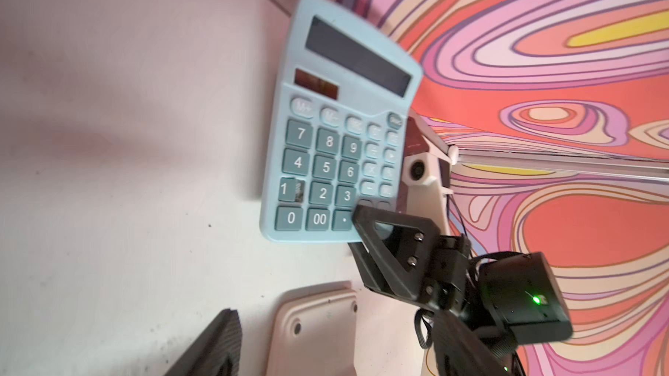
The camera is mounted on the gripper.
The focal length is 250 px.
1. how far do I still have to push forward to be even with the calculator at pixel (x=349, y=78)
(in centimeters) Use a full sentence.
Only counting the approach direction, the calculator at pixel (x=349, y=78) is forward of the fingertip plane by 13.1 cm.
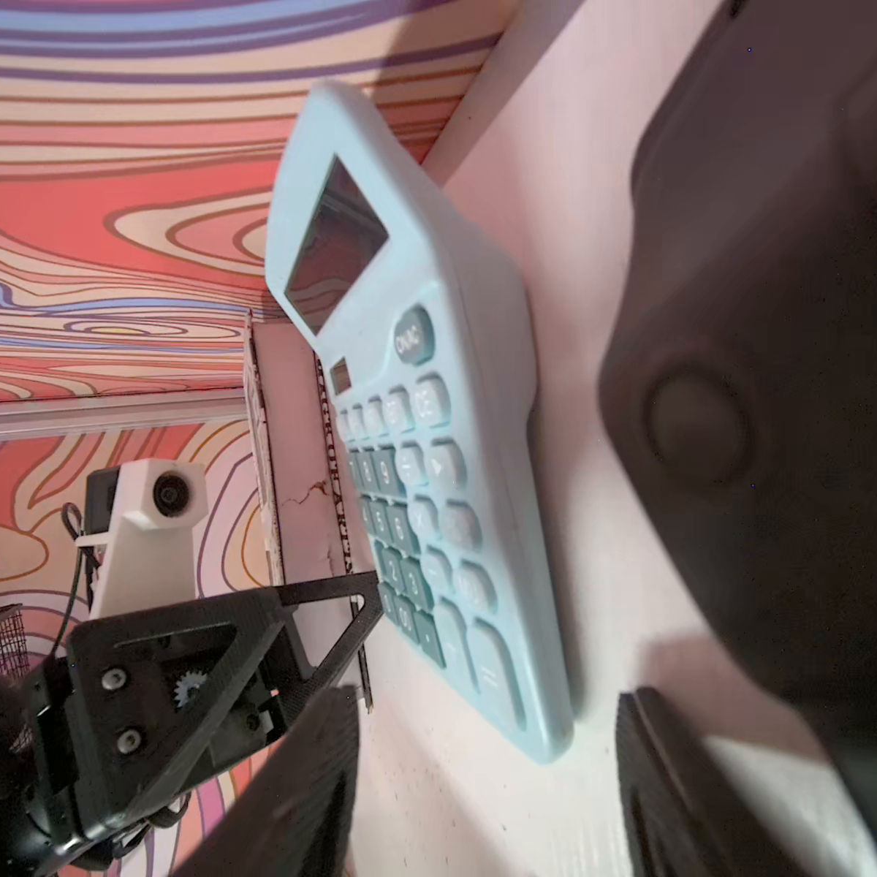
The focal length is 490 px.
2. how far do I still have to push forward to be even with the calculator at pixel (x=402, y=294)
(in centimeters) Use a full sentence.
Only counting the approach direction, the calculator at pixel (x=402, y=294) is forward of the fingertip plane by 4.7 cm.
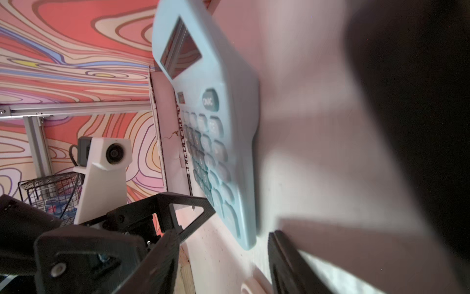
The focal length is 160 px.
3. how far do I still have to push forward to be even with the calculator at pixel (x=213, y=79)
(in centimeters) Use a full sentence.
Only counting the approach direction, the calculator at pixel (x=213, y=79) is forward of the fingertip plane by 2.9 cm.
